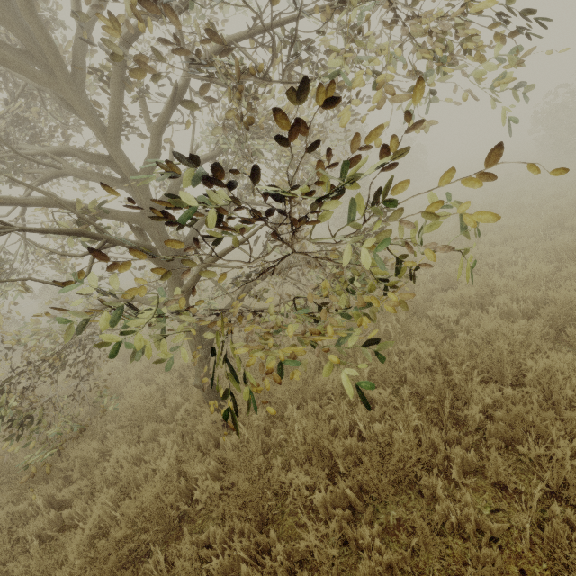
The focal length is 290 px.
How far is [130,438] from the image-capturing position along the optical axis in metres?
5.33

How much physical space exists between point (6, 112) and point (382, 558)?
26.4 feet

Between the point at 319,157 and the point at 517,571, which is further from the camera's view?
the point at 319,157

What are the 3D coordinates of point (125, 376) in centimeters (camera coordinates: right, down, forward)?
(-436, 238, 774)

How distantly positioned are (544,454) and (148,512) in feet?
15.3

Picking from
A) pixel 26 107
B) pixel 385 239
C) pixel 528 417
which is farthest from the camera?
pixel 26 107

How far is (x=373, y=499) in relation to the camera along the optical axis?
11.3 feet

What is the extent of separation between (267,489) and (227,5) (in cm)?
625

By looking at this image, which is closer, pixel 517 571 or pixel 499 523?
pixel 517 571

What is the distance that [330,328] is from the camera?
70.2 inches

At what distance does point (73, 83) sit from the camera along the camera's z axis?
3.59m

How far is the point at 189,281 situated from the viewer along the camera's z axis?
3.75 meters

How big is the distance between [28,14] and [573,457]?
7249 mm

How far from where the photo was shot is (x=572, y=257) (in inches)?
247

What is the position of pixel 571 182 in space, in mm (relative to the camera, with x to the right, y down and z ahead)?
(13326, -4963, 13516)

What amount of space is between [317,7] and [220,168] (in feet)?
7.37

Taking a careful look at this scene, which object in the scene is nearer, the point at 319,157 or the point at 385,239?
the point at 385,239

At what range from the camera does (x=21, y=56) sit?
352cm

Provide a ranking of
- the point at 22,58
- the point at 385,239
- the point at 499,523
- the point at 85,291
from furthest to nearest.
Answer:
the point at 22,58 > the point at 499,523 > the point at 85,291 > the point at 385,239

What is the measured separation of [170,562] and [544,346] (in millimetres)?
5850

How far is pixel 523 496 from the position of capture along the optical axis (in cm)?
278

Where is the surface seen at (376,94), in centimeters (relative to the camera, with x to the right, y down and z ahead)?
(62, -136, 202)
